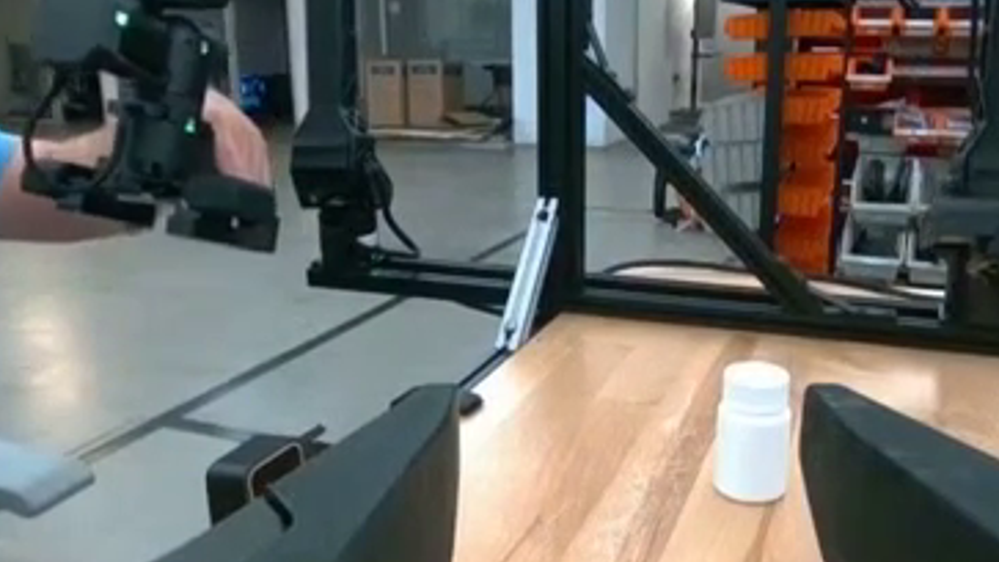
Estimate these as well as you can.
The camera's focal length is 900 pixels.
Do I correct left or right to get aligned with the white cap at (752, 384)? right
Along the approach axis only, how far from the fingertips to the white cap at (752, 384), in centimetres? ~33.6 centimetres
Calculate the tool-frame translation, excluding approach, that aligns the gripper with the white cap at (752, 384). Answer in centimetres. right by 10.3 centimetres; down by 17.3 centimetres
